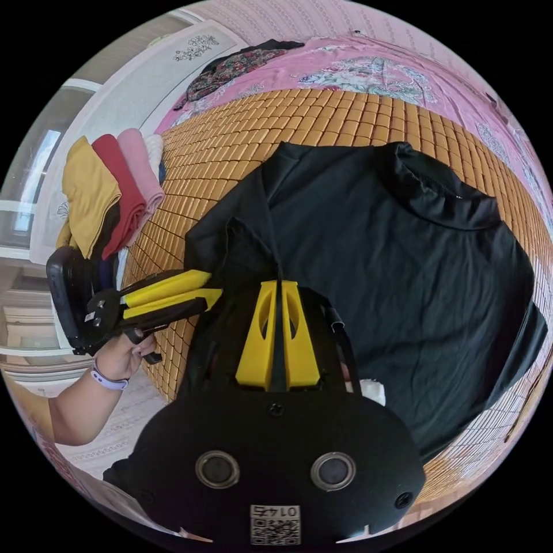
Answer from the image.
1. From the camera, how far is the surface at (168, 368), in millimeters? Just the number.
276
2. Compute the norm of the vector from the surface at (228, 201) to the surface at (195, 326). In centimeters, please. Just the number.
20.2
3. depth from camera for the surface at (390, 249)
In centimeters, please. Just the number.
14.7
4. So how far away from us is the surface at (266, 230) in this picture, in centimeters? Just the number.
18.6
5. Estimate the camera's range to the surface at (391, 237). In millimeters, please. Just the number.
145
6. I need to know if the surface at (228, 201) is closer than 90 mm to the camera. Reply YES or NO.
NO
